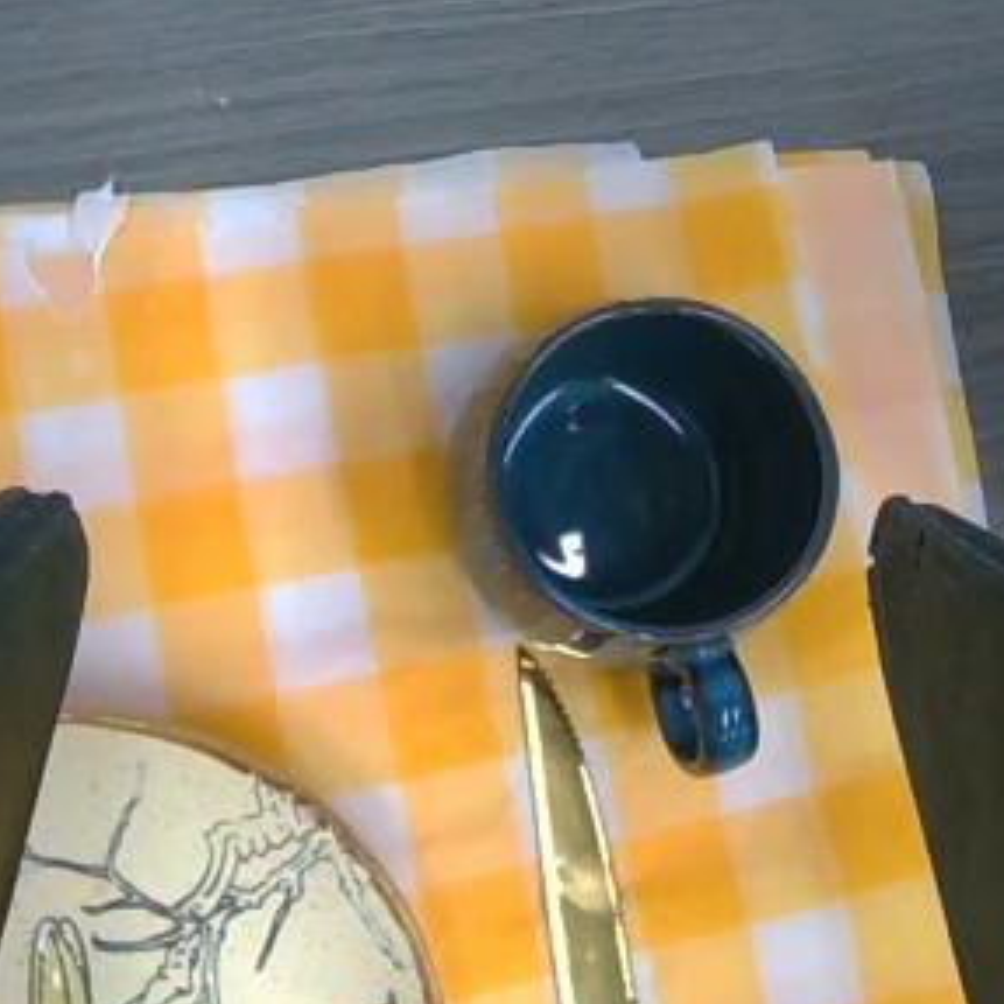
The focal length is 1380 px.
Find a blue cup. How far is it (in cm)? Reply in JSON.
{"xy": [659, 446], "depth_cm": 34.8}
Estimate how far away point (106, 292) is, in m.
0.340
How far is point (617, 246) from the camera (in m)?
0.362
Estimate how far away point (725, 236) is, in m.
0.367
